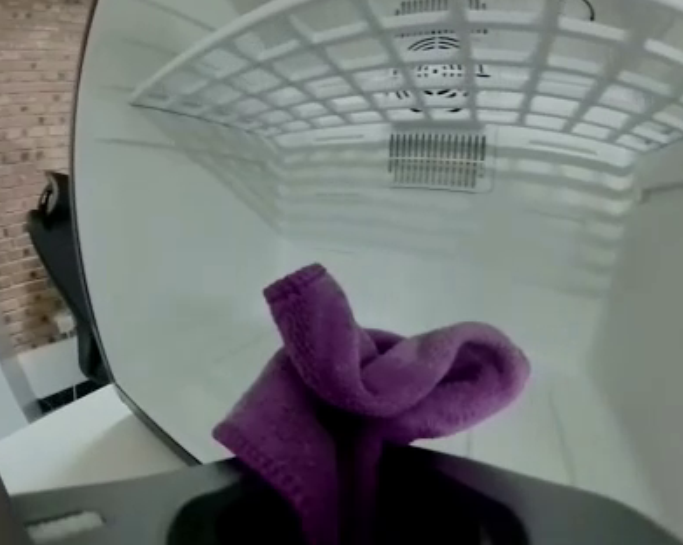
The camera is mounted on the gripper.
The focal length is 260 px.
Compute the depth of the spot at column 400, row 313 in camera coordinates. No need to be exact. 259mm
What is the Euclidean distance between the spot at column 109, row 303 and the purple cloth at column 364, row 390? No need to be exact. 197mm
Roughly how much farther back than the spot at column 109, row 303 is the spot at column 386, row 182? No need to be exact. 89mm
Depth to the purple cloth at column 364, row 390, please. No need to be exact. 81mm
